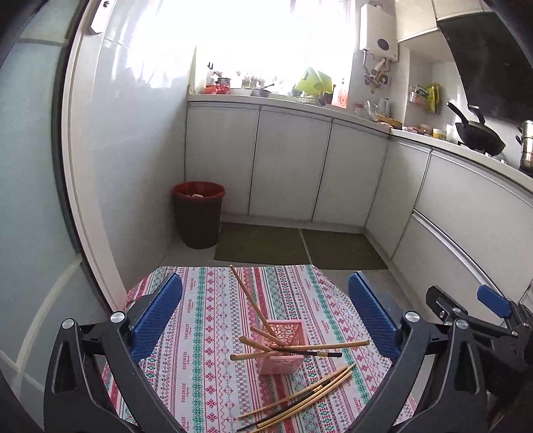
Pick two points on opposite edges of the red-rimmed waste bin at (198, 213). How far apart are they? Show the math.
Actual size ≈ 36.7 cm
Opposite edges: (190, 248), (199, 181)
Size in pixels = √((199 - 190)² + (248 - 181)²) = 68 px
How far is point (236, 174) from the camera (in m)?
1.136
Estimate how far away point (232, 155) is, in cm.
108.3
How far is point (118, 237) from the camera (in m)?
0.516
